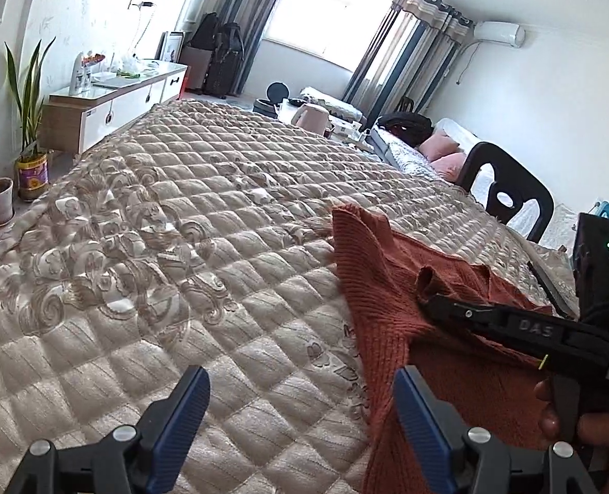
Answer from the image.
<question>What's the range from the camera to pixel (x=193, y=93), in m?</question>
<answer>3.349 m.</answer>
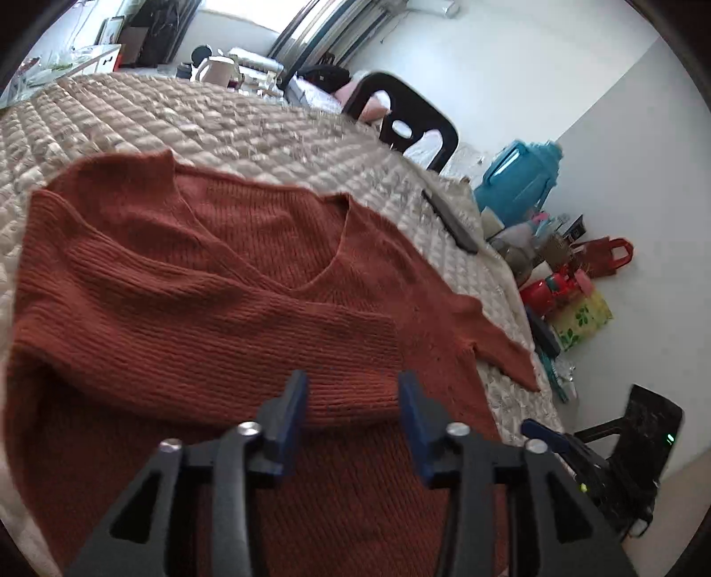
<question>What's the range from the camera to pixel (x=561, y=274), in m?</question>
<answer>0.495 m.</answer>
